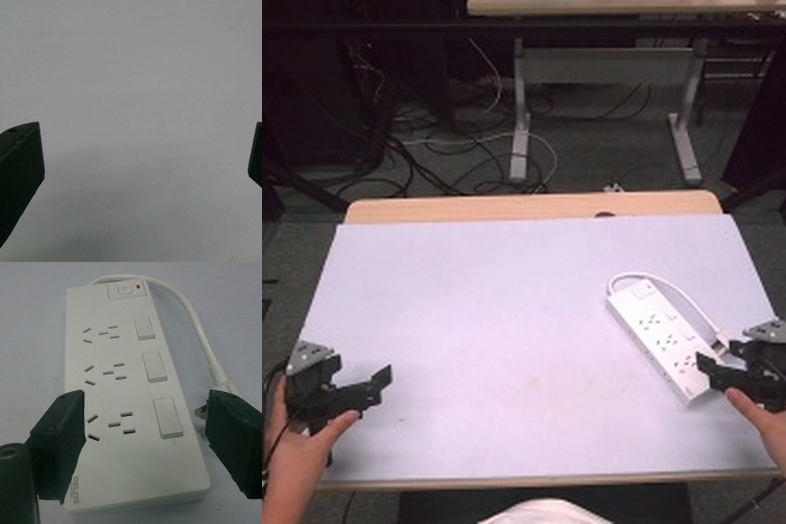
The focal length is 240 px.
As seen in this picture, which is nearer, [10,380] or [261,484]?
[261,484]

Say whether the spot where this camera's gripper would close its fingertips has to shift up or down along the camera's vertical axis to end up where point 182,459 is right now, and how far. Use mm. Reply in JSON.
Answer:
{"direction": "down", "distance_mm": 34}

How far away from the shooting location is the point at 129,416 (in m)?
0.16

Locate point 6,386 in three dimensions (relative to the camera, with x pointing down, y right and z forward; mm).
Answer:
(-5, -111, 209)

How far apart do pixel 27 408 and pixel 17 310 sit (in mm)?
137

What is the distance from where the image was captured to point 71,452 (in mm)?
81

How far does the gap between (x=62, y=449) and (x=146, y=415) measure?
0.310 feet

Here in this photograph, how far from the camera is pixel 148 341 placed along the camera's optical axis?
0.652ft

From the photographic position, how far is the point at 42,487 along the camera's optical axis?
73mm

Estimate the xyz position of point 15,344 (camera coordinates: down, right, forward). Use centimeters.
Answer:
(-4.9, -11.7, 23.8)

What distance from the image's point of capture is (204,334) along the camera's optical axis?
0.19 metres

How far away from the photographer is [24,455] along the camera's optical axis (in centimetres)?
6.5

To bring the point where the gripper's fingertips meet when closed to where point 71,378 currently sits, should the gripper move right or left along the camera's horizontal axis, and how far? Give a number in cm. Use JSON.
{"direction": "left", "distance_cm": 5.2}

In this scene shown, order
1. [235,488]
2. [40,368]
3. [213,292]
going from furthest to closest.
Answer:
[213,292] → [40,368] → [235,488]

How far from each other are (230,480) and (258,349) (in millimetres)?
128

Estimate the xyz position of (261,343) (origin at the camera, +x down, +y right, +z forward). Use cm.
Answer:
(-4.7, 12.3, 22.7)

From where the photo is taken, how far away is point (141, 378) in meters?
0.18

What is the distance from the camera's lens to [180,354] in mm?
223

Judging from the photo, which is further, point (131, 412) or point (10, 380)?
point (10, 380)

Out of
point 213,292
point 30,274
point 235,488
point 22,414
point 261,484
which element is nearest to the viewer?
point 261,484

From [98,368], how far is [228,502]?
13.0 centimetres

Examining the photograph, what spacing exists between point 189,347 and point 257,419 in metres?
0.16

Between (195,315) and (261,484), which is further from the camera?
(195,315)

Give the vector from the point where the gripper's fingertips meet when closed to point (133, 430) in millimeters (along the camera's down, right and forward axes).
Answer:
(18, -4, 44)

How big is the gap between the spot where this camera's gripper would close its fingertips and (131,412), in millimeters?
52

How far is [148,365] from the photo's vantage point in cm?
18.3

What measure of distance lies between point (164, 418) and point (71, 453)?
8.8cm
